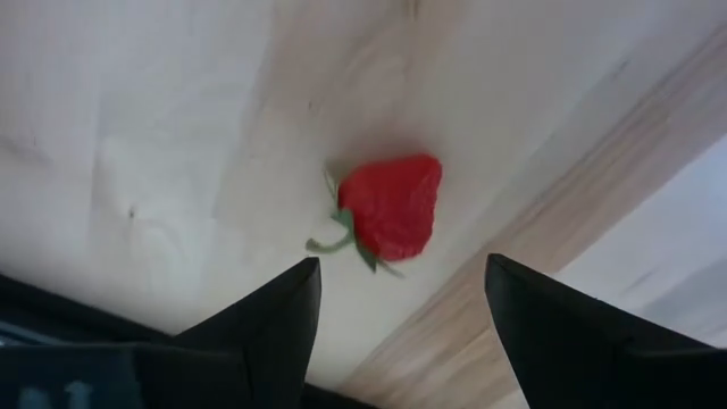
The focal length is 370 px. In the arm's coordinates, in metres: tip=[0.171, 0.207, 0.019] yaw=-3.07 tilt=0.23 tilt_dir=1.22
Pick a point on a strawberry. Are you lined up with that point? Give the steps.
Strawberry: at (387, 191)
Spot straight below the gripper: (401, 266)
Error right in the picture ~ -0.005 m
Error up in the picture ~ 0.022 m
Picture right, in the arm's axes = (cos(yaw), sin(yaw)) = (cos(-3.07), sin(-3.07)) = (-0.997, -0.072)
Picture up, in the arm's axes = (-sin(yaw), cos(yaw)) = (0.072, -0.997)
Move = error right * picture right + error up * picture up = -0.005 * (-0.997, -0.072) + 0.022 * (0.072, -0.997) = (0.007, -0.022) m
New position = tip + move = (0.171, 0.207) + (0.007, -0.022) = (0.178, 0.185) m
Length of the move = sqrt(0.007**2 + (-0.022)**2) = 0.023 m
Lined up (within 0.02 m)? 0.023 >= 0.02, so no
